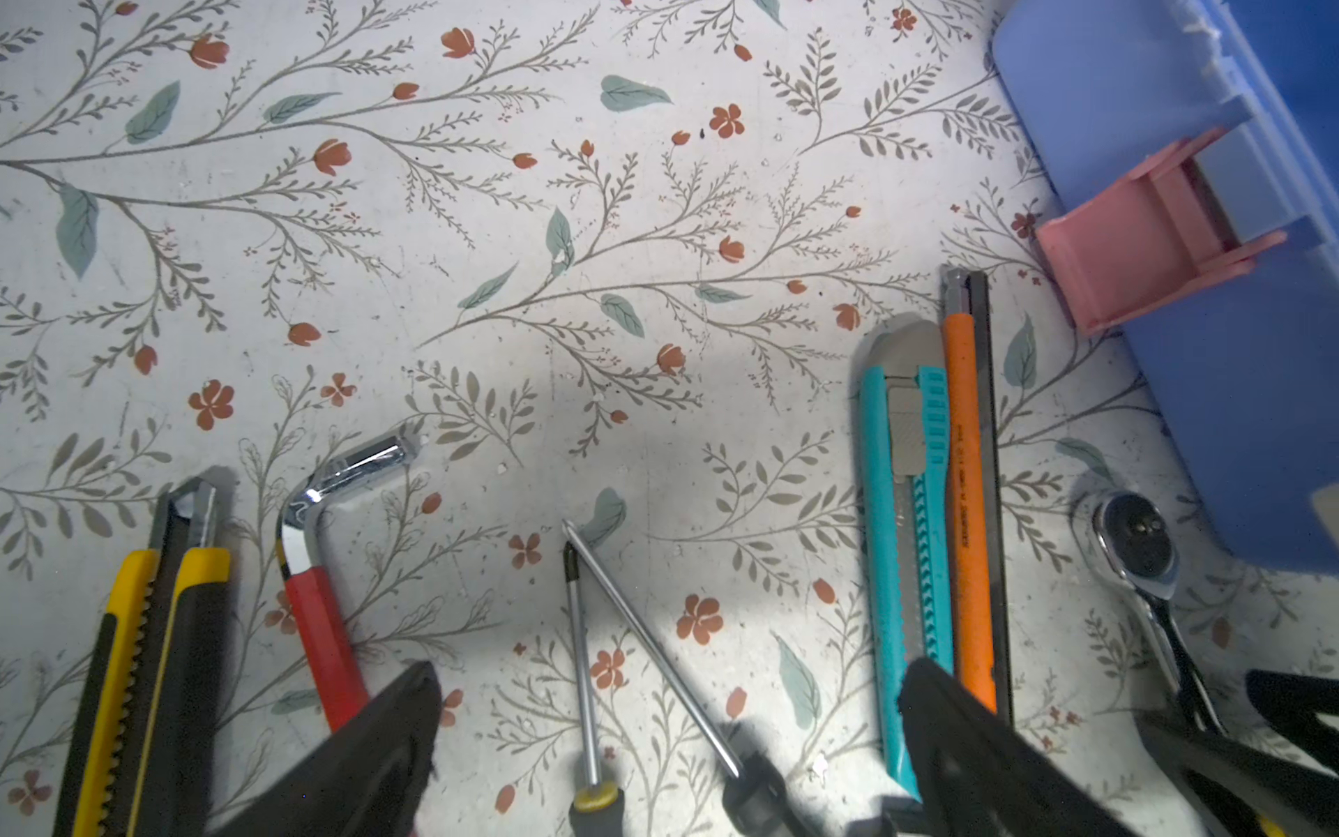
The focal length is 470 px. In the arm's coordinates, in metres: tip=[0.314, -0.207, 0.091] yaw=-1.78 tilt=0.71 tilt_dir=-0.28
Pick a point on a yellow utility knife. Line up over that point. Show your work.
Yellow utility knife: pixel (141, 736)
Spot straight below the gripper: (654, 625)
Error right in the picture ~ -0.159 m
Error up in the picture ~ -0.026 m
Picture right, in the arm's axes = (cos(yaw), sin(yaw)) = (cos(-1.78), sin(-1.78)) = (-0.208, -0.978)
Picture up, in the arm's axes = (-sin(yaw), cos(yaw)) = (0.978, -0.208)
Move = error right * picture right + error up * picture up = -0.159 * (-0.208, -0.978) + (-0.026) * (0.978, -0.208) = (0.008, 0.161) m
New position = tip + move = (0.314, -0.207) + (0.008, 0.161) = (0.322, -0.046) m
Length of the move = sqrt(0.008**2 + 0.161**2) = 0.161 m
Lined up before moving (within 0.02 m)? 0.161 >= 0.02, so no
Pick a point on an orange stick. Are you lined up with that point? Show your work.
Orange stick: pixel (973, 635)
Spot straight below the gripper: (654, 625)
Error right in the picture ~ 0.111 m
Error up in the picture ~ -0.003 m
Picture right, in the arm's axes = (cos(yaw), sin(yaw)) = (cos(-1.78), sin(-1.78)) = (-0.208, -0.978)
Picture up, in the arm's axes = (-sin(yaw), cos(yaw)) = (0.978, -0.208)
Move = error right * picture right + error up * picture up = 0.111 * (-0.208, -0.978) + (-0.003) * (0.978, -0.208) = (-0.026, -0.108) m
New position = tip + move = (0.314, -0.207) + (-0.026, -0.108) = (0.288, -0.315) m
Length of the move = sqrt((-0.026)**2 + (-0.108)**2) = 0.111 m
Lined up (within 0.02 m)? 0.111 >= 0.02, so no
